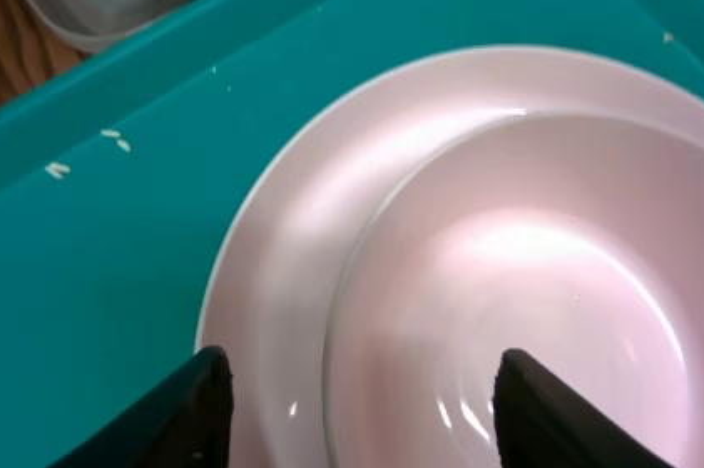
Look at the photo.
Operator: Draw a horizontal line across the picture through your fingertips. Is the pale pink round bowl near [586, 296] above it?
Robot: yes
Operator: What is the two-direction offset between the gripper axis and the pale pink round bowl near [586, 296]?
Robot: right 0.067 meters, then down 0.029 meters
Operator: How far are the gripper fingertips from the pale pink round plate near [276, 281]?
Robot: ~0.056 meters
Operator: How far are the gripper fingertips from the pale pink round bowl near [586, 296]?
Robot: ~0.096 meters
